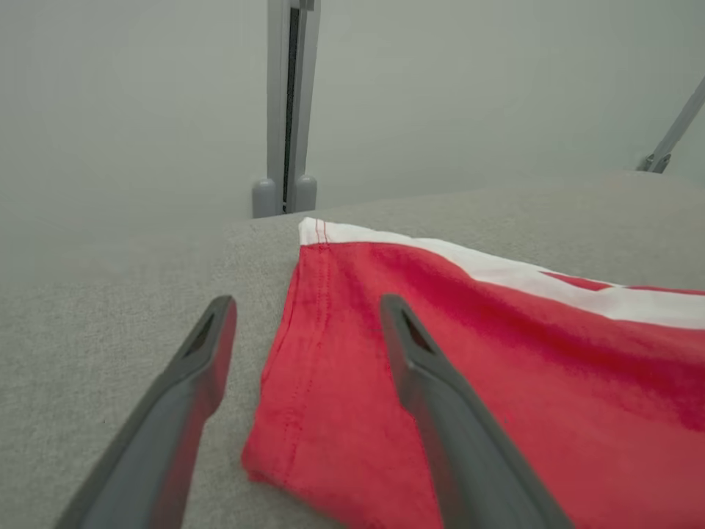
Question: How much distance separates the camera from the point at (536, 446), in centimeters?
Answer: 14.4 cm

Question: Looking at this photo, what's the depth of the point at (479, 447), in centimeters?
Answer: 6.3 cm

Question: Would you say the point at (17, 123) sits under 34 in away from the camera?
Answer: yes

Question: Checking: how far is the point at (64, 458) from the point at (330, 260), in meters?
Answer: 0.149 m

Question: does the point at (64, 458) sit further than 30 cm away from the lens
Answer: no

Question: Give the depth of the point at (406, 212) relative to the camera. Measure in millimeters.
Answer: 320 mm

